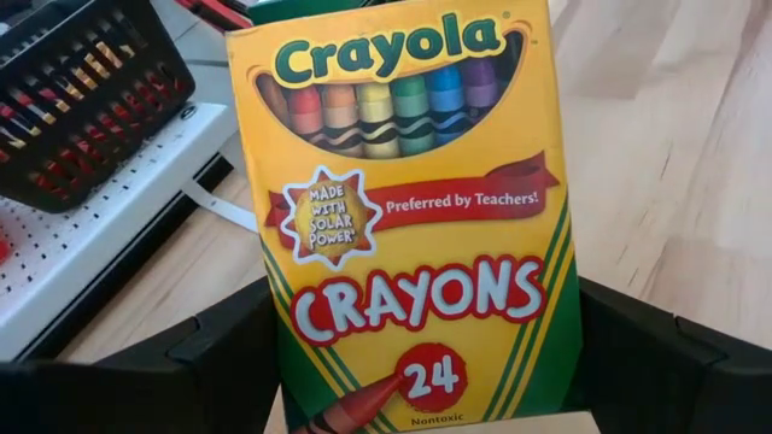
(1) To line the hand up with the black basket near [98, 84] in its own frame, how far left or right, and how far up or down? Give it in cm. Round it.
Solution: left by 13, up by 5
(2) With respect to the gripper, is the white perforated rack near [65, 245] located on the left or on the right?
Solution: left
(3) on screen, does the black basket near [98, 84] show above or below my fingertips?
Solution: above
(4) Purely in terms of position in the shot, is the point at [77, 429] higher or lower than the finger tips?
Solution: lower
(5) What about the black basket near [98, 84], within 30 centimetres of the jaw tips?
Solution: yes
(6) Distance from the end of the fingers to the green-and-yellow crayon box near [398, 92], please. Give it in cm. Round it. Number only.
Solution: 6
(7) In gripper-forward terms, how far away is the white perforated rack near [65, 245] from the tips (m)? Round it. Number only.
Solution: 0.05
